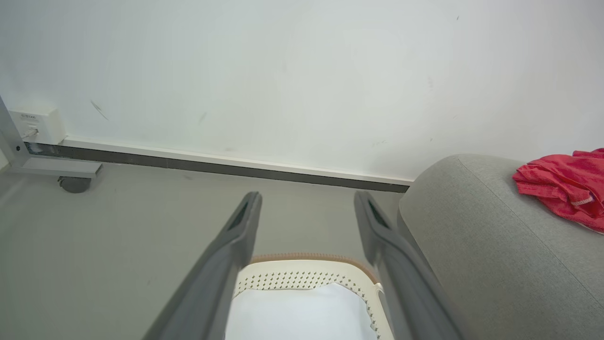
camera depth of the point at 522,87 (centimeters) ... 73
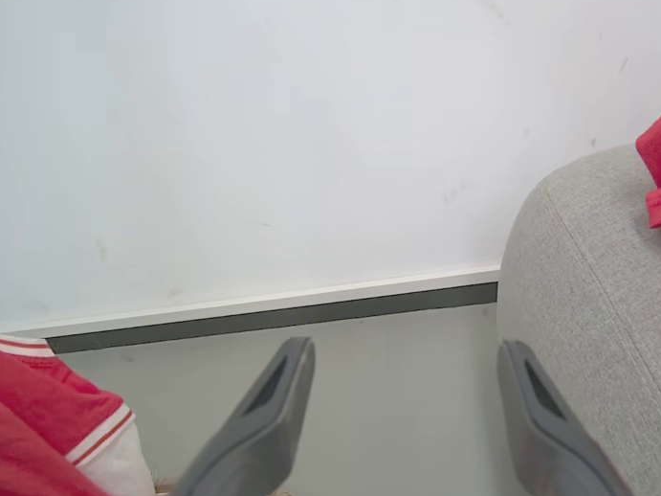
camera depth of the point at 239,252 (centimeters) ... 79
